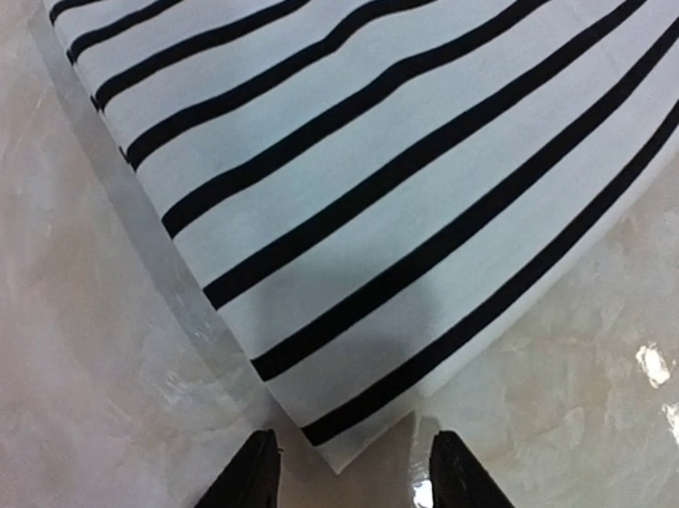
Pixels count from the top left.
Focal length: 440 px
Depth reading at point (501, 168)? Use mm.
99

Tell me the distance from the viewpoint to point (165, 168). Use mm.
94

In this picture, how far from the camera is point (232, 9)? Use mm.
102

